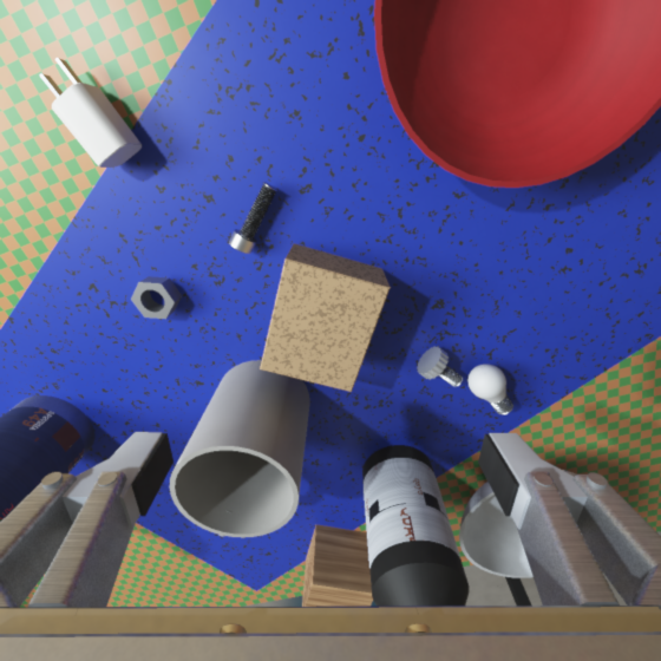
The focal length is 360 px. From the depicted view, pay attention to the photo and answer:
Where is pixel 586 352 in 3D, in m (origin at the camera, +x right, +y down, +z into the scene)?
(0.192, 0.016, 0.268)

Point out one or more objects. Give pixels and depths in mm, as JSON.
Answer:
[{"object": "bowl", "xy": [519, 82], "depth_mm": 194}, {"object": "box", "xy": [324, 318], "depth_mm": 213}, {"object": "mug", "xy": [243, 478], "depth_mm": 261}, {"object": "bottle", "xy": [410, 532], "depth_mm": 237}, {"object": "bulb", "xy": [490, 387], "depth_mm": 253}, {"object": "nut", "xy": [148, 301], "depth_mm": 251}]

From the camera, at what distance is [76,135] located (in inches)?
7.60

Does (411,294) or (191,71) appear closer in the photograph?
(191,71)

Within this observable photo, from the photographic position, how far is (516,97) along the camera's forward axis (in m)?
0.20

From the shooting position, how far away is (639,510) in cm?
33.9

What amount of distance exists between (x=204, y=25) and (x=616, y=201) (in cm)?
26.1

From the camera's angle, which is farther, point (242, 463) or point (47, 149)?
point (242, 463)

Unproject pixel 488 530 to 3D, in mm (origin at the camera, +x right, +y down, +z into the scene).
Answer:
(150, 191, 340)

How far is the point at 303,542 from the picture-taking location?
0.37m

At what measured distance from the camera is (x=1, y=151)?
21.8cm

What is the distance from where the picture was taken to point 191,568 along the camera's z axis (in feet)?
1.28

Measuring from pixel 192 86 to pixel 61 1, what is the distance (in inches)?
2.89

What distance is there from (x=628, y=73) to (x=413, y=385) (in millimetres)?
218

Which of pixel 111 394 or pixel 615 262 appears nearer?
pixel 615 262

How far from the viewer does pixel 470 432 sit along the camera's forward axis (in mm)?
303

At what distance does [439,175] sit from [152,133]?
0.17 meters

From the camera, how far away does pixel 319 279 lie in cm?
20.3
